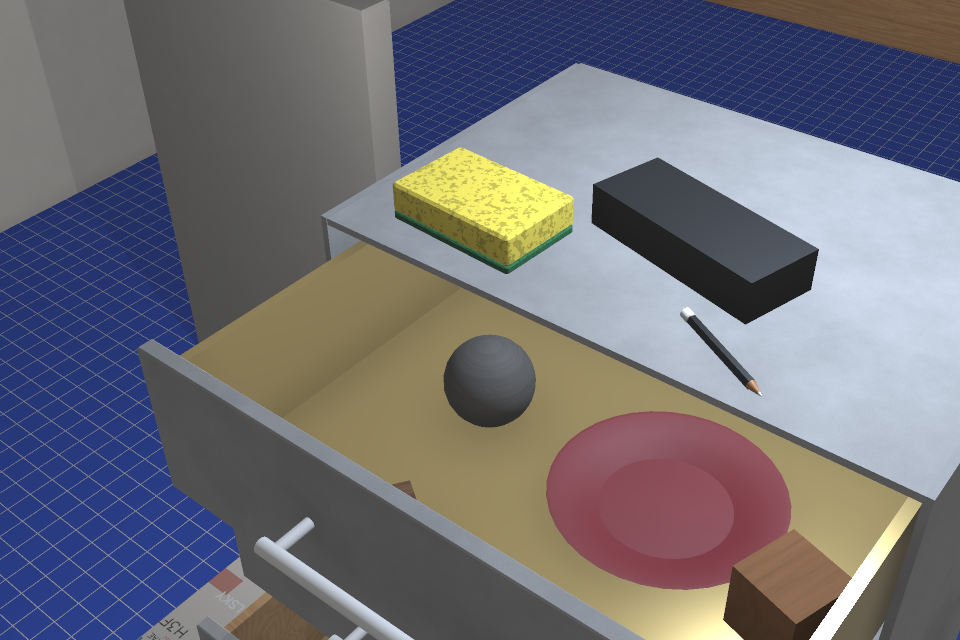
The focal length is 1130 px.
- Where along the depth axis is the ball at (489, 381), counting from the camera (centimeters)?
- 78 cm
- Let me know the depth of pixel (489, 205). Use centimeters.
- 77 cm
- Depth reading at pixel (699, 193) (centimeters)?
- 77 cm
